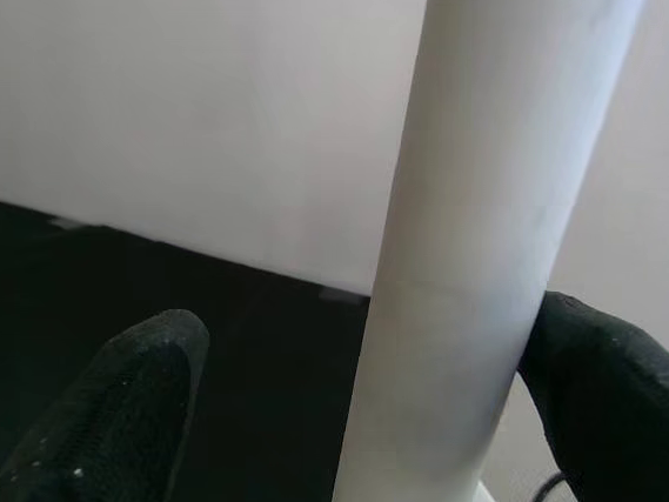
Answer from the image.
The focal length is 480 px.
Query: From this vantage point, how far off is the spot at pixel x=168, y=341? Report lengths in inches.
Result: 3.1
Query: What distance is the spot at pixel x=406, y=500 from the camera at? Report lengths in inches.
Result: 3.7
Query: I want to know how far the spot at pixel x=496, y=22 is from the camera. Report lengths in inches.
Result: 2.6
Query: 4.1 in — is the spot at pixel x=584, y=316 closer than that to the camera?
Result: Yes
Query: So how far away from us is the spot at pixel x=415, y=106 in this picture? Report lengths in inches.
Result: 3.1
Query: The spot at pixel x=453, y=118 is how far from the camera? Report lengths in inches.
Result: 2.9
